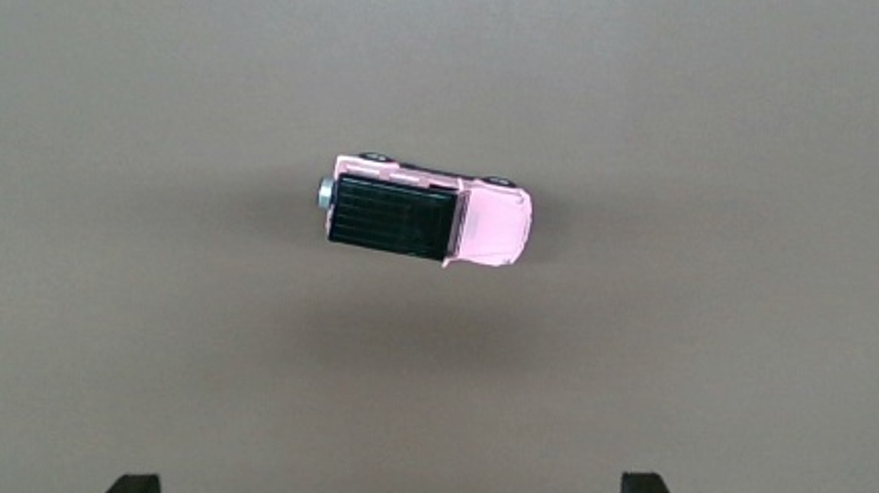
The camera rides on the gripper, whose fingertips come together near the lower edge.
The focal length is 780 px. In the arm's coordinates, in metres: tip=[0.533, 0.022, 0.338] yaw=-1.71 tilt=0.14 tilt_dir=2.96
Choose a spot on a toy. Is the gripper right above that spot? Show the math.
Toy: pixel (384, 205)
Spot straight below the gripper: (427, 182)
Gap right in the picture ≈ -0.026 m
Gap up in the picture ≈ -0.012 m
Picture right, in the arm's axes = (cos(yaw), sin(yaw)) = (cos(-1.71), sin(-1.71)) = (-0.139, -0.990)
Picture up, in the arm's axes = (-sin(yaw), cos(yaw)) = (0.990, -0.139)
Move = gap right · picture right + gap up · picture up = -0.026 · (-0.139, -0.990) + (-0.012) · (0.990, -0.139) = (-0.008, 0.027) m
Goal = tip + move = (0.533, 0.022) + (-0.008, 0.027) = (0.525, 0.049) m
Length of the move = √((-0.008)² + 0.027²) = 0.028 m
Lined up (within 0.02 m)? 0.028 ≥ 0.02, so no
